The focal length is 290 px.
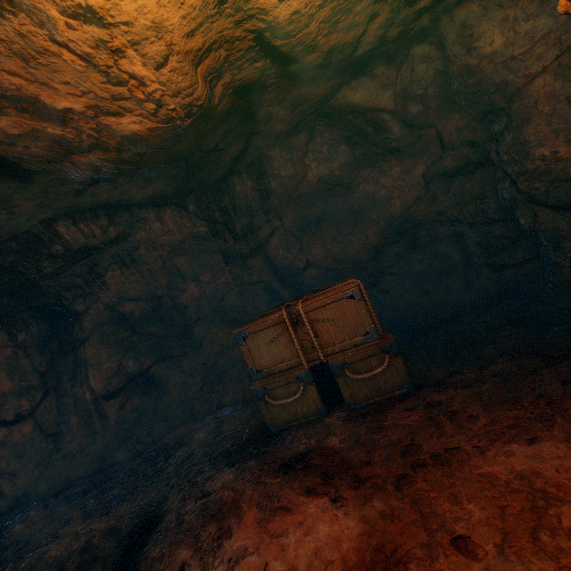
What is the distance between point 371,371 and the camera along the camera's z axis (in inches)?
158

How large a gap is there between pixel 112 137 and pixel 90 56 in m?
1.08

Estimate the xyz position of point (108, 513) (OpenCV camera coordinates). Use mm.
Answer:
(-2468, 3177, 3979)

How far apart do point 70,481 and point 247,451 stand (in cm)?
415

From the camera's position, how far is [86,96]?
2.96 m

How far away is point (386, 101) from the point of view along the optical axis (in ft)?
17.9

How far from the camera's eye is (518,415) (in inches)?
108

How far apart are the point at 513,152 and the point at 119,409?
9604 millimetres

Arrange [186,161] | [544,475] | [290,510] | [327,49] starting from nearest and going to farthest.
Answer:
[544,475], [290,510], [327,49], [186,161]

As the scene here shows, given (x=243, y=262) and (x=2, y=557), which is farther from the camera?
(x=243, y=262)

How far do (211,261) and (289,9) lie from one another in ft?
20.4

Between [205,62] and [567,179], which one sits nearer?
[205,62]

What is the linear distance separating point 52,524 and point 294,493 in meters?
4.31

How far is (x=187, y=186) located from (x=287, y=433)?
5626mm

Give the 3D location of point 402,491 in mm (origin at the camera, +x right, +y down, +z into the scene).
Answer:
(1000, 1753, 2434)

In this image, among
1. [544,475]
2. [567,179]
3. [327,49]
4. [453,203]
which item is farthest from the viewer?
[453,203]

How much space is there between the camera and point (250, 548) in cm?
238

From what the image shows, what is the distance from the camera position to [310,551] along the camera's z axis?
2152mm

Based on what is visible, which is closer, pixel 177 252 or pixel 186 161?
pixel 186 161

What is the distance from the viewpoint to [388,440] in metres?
3.16

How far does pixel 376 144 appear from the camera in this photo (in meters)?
6.17

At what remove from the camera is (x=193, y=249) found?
8039 mm

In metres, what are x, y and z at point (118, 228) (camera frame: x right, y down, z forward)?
(-3.75, -1.27, 6.39)
